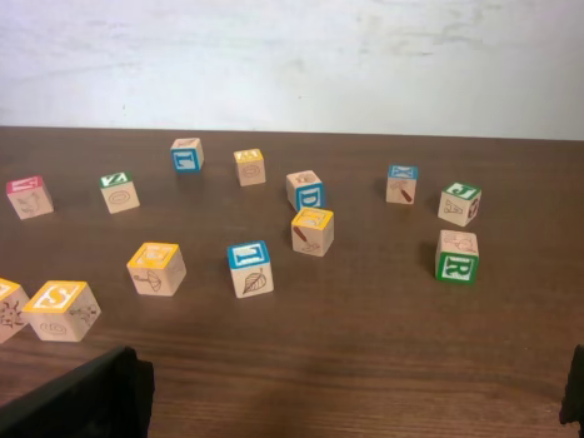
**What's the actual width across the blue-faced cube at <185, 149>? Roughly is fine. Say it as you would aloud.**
thirty-seven millimetres

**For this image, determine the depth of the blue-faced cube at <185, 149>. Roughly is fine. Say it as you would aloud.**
four hundred eighty-nine millimetres

